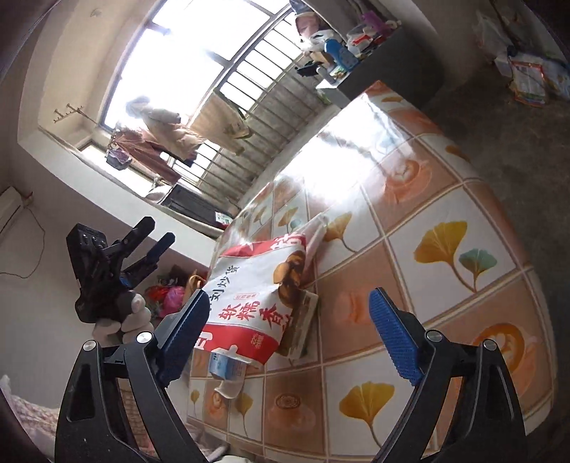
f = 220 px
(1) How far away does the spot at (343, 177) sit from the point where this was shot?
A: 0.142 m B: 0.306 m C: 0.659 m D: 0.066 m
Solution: B
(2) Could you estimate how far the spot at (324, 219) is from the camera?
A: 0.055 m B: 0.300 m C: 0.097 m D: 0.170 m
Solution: B
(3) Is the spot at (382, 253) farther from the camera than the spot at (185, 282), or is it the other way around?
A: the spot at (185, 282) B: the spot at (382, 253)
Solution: A
